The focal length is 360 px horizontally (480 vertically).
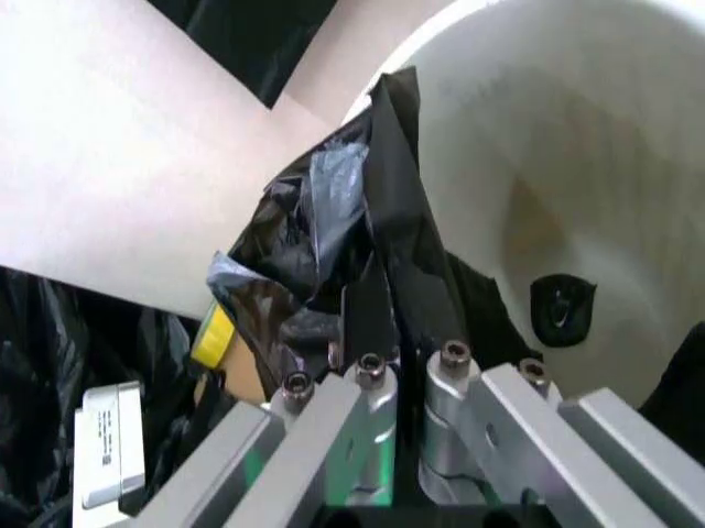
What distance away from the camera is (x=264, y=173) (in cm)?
58.4

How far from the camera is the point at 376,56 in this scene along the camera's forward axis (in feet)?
1.623
